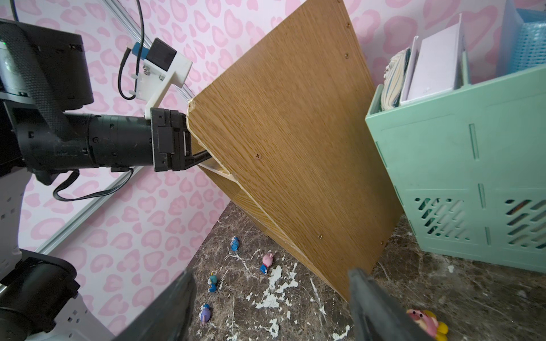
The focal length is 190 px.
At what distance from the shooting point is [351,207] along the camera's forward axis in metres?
0.312

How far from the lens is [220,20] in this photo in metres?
0.614

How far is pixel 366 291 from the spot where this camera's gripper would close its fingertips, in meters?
0.043

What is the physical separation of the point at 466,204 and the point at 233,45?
709 millimetres

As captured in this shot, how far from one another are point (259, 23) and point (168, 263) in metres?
0.890

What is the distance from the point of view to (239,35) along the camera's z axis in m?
0.621

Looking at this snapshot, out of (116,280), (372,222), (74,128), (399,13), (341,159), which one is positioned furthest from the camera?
(116,280)

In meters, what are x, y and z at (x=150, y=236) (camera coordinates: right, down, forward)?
(-0.481, 0.243, 0.759)

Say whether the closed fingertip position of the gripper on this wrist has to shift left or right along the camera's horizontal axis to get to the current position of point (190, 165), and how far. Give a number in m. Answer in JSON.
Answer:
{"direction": "left", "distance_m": 0.103}

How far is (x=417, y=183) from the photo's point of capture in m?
0.245

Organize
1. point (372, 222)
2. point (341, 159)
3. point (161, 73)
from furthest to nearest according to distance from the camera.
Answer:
point (372, 222)
point (341, 159)
point (161, 73)

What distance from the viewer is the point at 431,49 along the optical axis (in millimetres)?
236

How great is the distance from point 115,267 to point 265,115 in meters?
0.808

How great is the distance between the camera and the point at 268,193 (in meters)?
0.230

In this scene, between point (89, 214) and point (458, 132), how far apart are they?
0.898 m

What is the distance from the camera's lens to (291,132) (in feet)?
0.790

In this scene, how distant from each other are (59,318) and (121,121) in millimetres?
328

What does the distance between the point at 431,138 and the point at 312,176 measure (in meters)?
0.134

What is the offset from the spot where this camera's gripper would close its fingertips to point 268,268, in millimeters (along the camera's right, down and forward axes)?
(-7, 197, 424)

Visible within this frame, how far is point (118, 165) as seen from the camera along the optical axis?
221 millimetres

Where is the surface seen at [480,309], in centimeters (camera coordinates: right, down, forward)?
(28.1, 17.4, 25.6)

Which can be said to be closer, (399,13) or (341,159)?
(341,159)

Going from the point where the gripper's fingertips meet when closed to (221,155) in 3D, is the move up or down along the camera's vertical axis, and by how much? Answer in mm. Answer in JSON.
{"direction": "up", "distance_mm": 66}

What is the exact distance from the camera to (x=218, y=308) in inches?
21.08

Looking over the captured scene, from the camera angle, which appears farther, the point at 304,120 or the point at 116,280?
the point at 116,280

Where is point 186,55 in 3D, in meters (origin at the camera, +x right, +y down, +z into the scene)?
(-0.341, -0.436, 0.771)

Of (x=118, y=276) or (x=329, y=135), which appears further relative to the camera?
(x=118, y=276)
